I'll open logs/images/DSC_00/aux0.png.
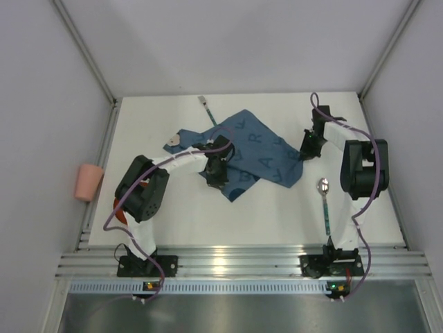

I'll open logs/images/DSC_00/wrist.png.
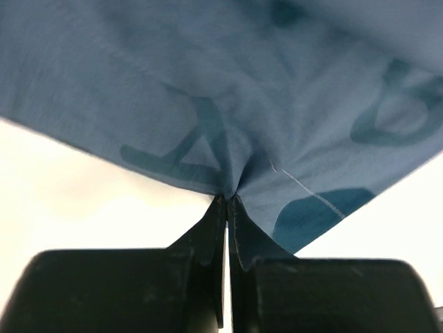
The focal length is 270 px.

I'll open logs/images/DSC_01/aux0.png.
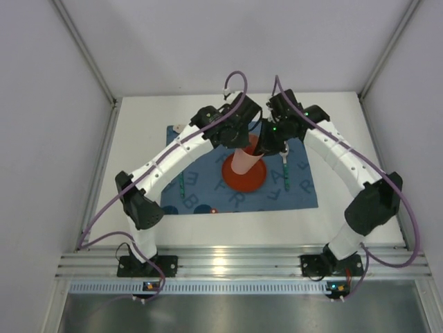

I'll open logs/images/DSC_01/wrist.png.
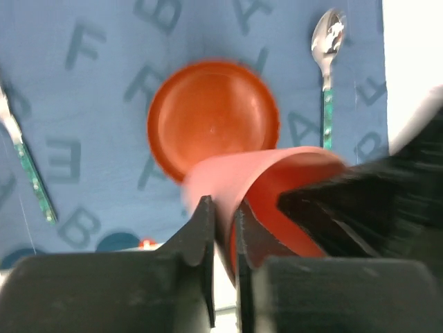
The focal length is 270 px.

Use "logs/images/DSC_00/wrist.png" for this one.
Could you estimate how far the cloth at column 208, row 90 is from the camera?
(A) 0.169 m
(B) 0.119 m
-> (B) 0.119 m
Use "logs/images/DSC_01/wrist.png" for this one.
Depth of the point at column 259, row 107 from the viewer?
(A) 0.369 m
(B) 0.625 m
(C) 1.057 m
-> (A) 0.369 m
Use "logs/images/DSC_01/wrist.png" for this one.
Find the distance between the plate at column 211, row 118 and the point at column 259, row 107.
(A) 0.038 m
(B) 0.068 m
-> (B) 0.068 m
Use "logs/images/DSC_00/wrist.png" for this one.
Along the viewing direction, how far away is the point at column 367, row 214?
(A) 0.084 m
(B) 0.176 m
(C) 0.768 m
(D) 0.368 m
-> (B) 0.176 m
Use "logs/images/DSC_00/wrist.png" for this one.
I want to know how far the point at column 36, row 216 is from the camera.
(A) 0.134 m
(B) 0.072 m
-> (A) 0.134 m
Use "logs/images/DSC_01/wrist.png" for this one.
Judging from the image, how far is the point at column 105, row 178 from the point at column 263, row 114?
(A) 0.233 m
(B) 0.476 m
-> (A) 0.233 m
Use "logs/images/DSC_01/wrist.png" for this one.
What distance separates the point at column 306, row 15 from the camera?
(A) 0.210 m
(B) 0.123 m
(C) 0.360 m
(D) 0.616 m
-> (C) 0.360 m
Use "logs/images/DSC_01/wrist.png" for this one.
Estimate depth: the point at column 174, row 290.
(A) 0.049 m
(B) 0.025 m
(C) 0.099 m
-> (A) 0.049 m
